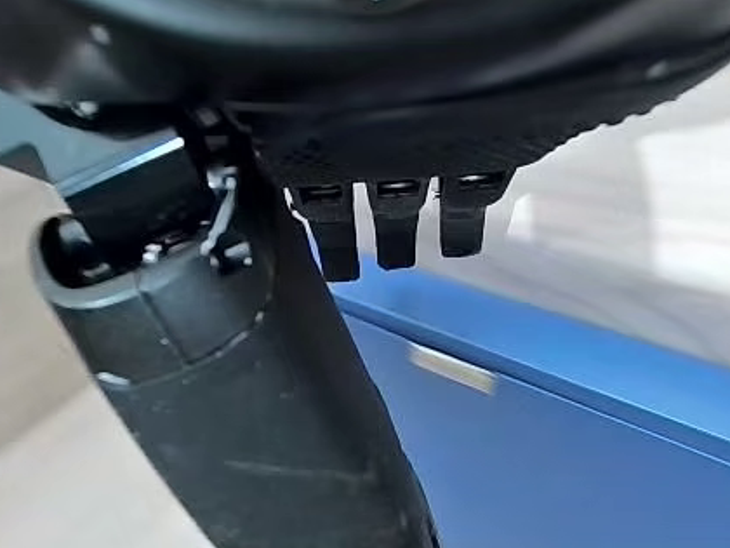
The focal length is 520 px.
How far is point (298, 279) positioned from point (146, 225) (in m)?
0.019

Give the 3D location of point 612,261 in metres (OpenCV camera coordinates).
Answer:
(0.085, -0.004, 0.187)

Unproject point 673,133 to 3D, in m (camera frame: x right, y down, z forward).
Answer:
(0.088, -0.040, 0.161)

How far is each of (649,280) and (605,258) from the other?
16mm

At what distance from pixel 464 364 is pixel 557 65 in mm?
166

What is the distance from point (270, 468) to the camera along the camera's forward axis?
6.6 cm

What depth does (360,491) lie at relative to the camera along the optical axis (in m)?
0.071

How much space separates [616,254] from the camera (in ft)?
0.611

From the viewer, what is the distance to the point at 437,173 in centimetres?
6.8

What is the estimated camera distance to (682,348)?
0.634 feet

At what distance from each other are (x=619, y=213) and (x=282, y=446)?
152 millimetres

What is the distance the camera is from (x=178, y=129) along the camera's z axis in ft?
0.182

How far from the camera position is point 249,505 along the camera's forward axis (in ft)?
0.223

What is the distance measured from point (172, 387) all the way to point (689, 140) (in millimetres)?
161

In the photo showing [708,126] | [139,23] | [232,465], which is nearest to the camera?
[139,23]

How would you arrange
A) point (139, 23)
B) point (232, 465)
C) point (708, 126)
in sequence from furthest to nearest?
point (708, 126)
point (232, 465)
point (139, 23)

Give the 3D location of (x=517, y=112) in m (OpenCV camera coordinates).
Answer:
(0.015, -0.016, 0.055)

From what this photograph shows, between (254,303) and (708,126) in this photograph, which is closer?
(254,303)

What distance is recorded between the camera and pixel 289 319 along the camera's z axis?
0.063 meters

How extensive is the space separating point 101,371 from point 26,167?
2.5 centimetres

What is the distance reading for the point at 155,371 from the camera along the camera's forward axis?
5.8 cm

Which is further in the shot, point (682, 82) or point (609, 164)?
point (609, 164)

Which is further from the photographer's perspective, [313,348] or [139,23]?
[313,348]
